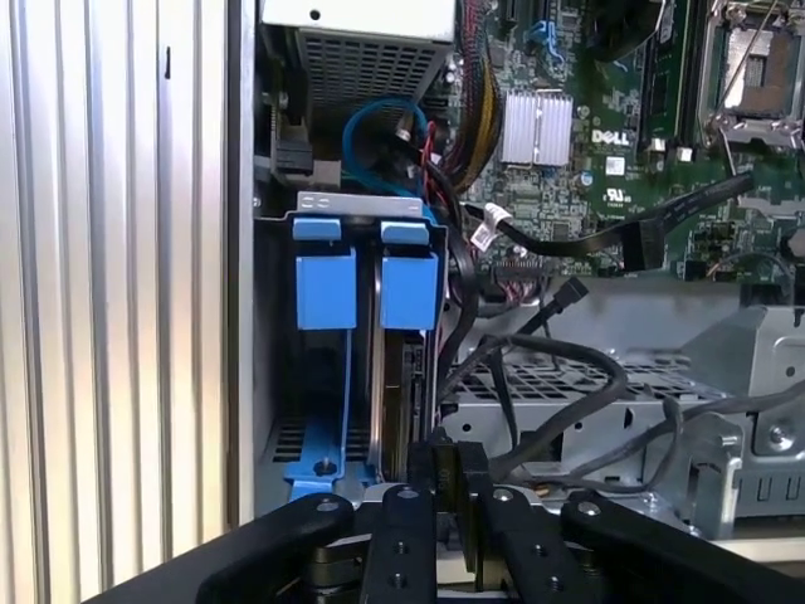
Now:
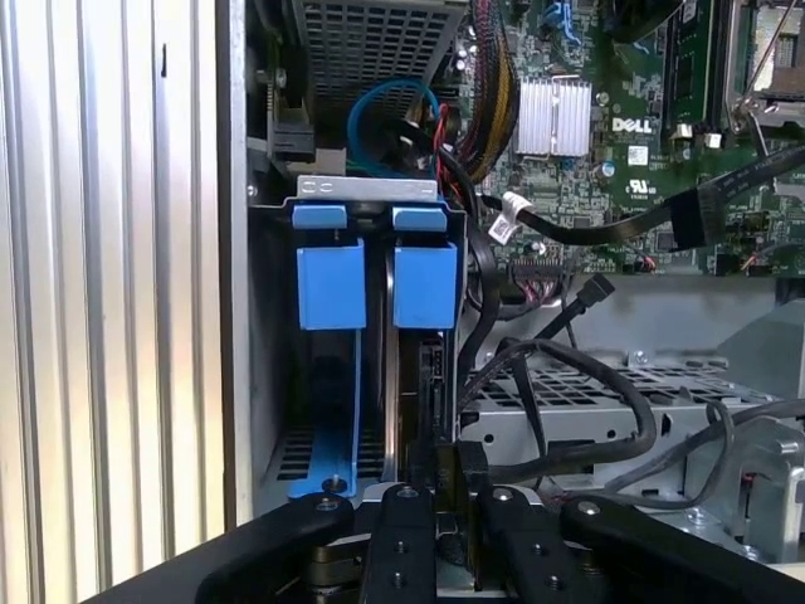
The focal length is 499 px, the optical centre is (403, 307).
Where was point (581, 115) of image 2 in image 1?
[563, 127]
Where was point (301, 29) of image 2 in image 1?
[302, 57]
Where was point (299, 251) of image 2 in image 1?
[298, 259]
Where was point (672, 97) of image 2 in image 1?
[648, 112]
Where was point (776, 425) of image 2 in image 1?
[720, 421]
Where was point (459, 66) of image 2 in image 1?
[449, 78]
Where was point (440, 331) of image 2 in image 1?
[422, 331]
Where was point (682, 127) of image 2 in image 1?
[656, 141]
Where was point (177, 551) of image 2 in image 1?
[175, 528]
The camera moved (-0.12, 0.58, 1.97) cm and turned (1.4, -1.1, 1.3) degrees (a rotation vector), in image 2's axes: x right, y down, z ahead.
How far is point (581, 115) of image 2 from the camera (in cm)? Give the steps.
Match in image 1: (563, 127)
Lens distortion: small
Corrected for the turn = (563, 127) rotated by (-1.4, 1.1, -1.3) degrees = (568, 136)
Parallax in y = 136 − 115 = 21 px
Pixels from centre = 136 − 307 = -171 px
Depth = (focal length × move down − pixels from centre × move ahead) / parallax = (499 × 0.58 − (-171) × 1.97) / 21 = (289.42 − (-336.87)) / 21 = 626.29 / 21 = 29.8 cm
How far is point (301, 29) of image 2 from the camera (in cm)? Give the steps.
Match in image 1: (302, 57)
Lens distortion: small
Corrected for the turn = (302, 57) rotated by (-1.4, 1.1, -1.3) degrees = (308, 75)
Parallax in y = 75 − 29 = 46 px
Pixels from centre = 75 − 307 = -232 px
Depth = (focal length × move down − pixels from centre × move ahead) / parallax = (499 × 0.58 − (-232) × 1.97) / 46 = (289.42 − (-457.04)) / 46 = 746.46 / 46 = 16.2 cm
